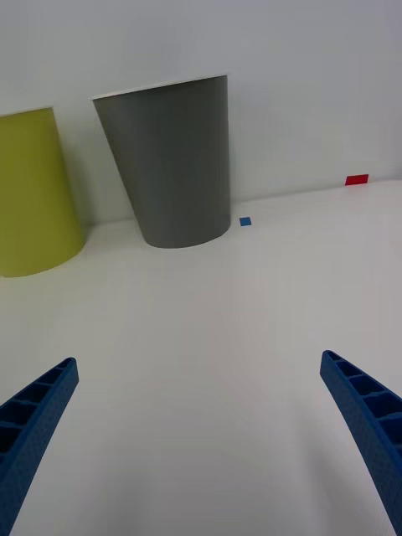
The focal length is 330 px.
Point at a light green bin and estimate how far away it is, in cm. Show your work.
Position in the image: (33, 198)
Endpoints: (43, 109), (43, 271)
Span in pixels = 271 - 109 = 162 px
Real span ~ 24.2 cm
Depth = focal length * real span / span in pixels = 330 * 24.2 / 162 = 49.3 cm
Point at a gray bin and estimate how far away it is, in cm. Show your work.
Position in the image: (177, 158)
Endpoints: (159, 85), (186, 247)
Span in pixels = sqrt((186 - 159)**2 + (247 - 85)**2) = 164 px
Real span ~ 23.0 cm
Depth = focal length * real span / span in pixels = 330 * 23.0 / 164 = 46.3 cm
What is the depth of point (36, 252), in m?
0.51
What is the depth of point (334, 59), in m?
0.55
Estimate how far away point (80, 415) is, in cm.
27.1
